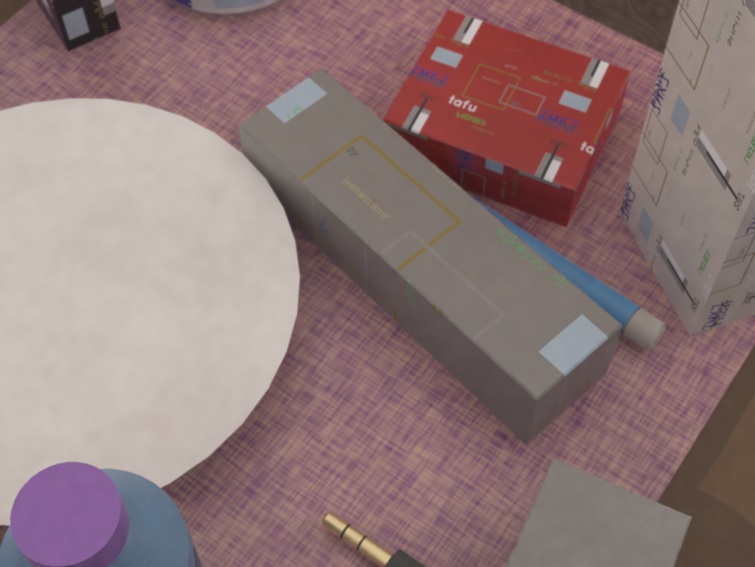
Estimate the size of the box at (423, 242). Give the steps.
True size ~ 17.5 cm
Endpoints: (273, 101), (583, 394)
Apparent size = sqrt((583 - 273)**2 + (394 - 101)**2) = 427 px
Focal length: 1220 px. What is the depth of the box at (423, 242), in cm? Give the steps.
Distance = focal length * true size / apparent size = 1220 * 17.5 / 427 = 50.0 cm
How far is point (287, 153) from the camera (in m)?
0.50
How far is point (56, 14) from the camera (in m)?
0.56
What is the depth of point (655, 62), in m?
0.57
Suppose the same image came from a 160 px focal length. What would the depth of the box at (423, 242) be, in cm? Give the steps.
Distance = focal length * true size / apparent size = 160 * 17.5 / 427 = 6.6 cm
